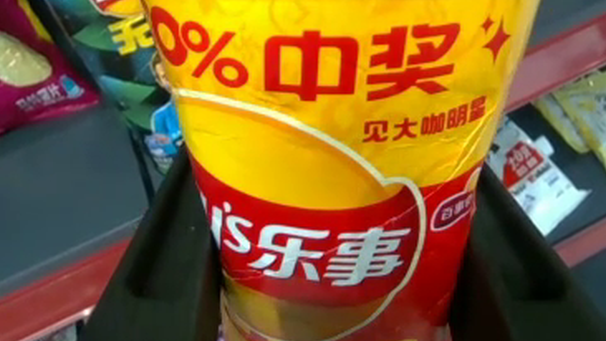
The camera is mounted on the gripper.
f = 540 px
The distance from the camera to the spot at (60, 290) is 37 cm.
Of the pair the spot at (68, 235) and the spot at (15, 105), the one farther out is the spot at (15, 105).
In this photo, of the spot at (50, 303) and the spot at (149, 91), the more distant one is the spot at (50, 303).
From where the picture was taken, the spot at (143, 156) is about 42 cm away.
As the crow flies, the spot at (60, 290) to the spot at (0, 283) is 4 cm.
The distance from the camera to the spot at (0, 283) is 37 cm.
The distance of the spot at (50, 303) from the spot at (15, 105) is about 18 cm.
